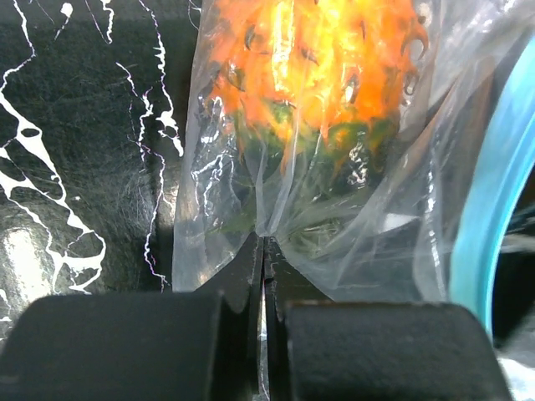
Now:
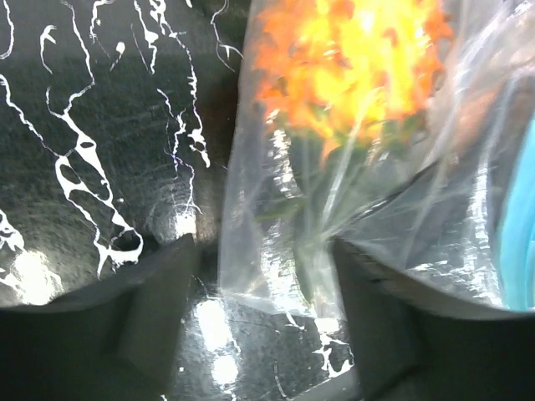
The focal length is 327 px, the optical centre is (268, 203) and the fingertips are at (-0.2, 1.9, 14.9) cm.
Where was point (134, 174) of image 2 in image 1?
[91, 166]
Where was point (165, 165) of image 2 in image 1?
[129, 155]
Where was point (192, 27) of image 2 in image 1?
out of view
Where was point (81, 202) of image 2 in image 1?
[27, 202]
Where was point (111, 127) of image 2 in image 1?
[60, 110]
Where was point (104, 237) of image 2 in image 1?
[59, 242]
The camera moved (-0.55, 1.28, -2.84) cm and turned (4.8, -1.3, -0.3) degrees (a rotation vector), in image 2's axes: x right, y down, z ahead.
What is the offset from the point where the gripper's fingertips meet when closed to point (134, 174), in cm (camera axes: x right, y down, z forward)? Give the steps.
In image 1: (91, 166)
Lens distortion: small
Without the rotation = (91, 166) rotated by (-4.8, 1.3, 0.3) degrees = (102, 193)
Shift in x = 102 - 134 = -32 px
Pixels from centre = 102 - 268 = -166 px
Depth = (focal length * move right - pixels from centre * move ahead) / shift = (327 * (-0.55) - (-166) * (-2.84)) / (-32) = (-179.85 - 471.44) / (-32) = -651.29 / (-32) = 20.4 cm
Right of the camera = (x - centre x) * depth / focal length = (134 - 268) * 20.4 / 327 = -8.4 cm
Down from the camera = (y - centre y) * depth / focal length = (174 - 203) * 20.4 / 327 = -1.8 cm
Offset = (right, down, depth) - fingertips = (-8.4, -1.8, 20.4) - (-0.2, 1.9, 14.9) = (-8.2, -3.7, 5.5) cm
Between the fingers? no
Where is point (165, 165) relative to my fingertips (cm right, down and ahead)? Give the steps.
In image 1: (129, 155)
Lens distortion: small
Without the rotation = (129, 155) rotated by (-4.8, 1.3, 0.3) degrees = (139, 182)
Shift in x = 139 - 165 = -26 px
Pixels from centre = 139 - 268 = -129 px
Depth = (focal length * move right - pixels from centre * move ahead) / shift = (327 * (-0.55) - (-129) * (-2.84)) / (-26) = (-179.85 - 366.36) / (-26) = -546.21 / (-26) = 21.0 cm
Right of the camera = (x - centre x) * depth / focal length = (165 - 268) * 21.0 / 327 = -6.6 cm
Down from the camera = (y - centre y) * depth / focal length = (165 - 203) * 21.0 / 327 = -2.4 cm
Offset = (right, down, depth) - fingertips = (-6.6, -2.4, 21.0) - (-0.2, 1.9, 14.9) = (-6.4, -4.3, 6.1) cm
Between the fingers? no
